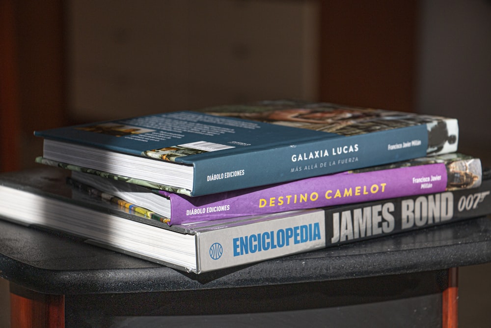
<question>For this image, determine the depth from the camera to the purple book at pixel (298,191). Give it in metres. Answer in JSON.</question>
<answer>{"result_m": 0.598}</answer>
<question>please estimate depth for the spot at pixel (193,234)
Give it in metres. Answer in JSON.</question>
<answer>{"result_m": 0.551}</answer>
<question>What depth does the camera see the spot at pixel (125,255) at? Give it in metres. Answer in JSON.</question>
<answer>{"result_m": 0.594}</answer>
